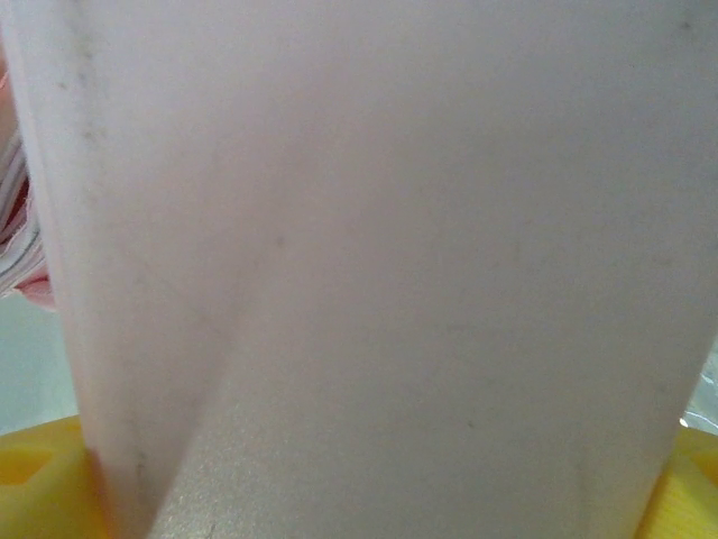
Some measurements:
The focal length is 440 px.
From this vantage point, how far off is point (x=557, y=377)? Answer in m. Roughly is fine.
0.06 m
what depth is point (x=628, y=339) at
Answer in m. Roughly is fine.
0.06 m
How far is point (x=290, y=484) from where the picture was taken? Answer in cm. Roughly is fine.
7 cm
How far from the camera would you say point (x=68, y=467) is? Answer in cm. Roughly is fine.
6 cm
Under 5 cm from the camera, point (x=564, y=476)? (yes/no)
no
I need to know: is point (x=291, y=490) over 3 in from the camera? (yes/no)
no
